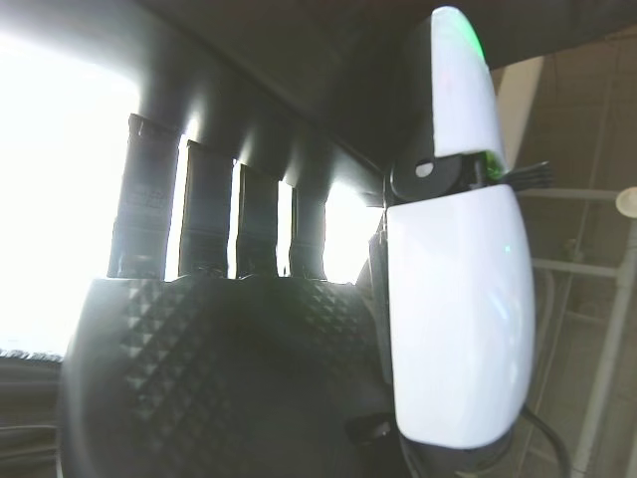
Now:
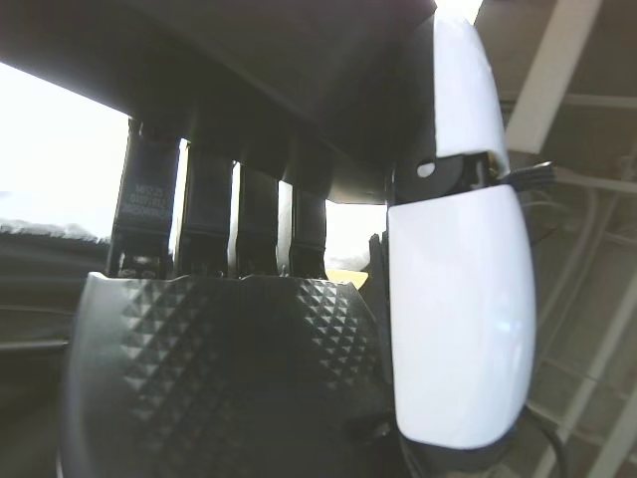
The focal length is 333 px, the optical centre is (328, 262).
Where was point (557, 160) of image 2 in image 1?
hidden
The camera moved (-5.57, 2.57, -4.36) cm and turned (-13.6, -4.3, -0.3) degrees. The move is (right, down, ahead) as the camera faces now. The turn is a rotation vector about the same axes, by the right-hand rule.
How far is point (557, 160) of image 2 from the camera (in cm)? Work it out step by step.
In image 1: hidden, so can't triangulate
Depth ≈ 172.8 cm
